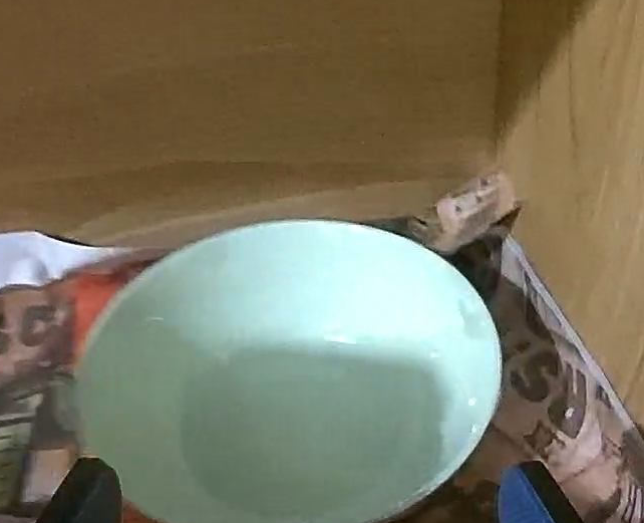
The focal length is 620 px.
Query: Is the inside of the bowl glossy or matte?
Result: Glossy
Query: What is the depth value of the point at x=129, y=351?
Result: Estimated at 0.229 m.
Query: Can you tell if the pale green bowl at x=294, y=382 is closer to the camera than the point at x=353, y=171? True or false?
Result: True.
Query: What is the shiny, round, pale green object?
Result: A bowl
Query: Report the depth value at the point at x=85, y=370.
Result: Its depth is about 0.207 m.
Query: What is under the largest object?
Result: Printed paper with letters and pictures is under the bowl.
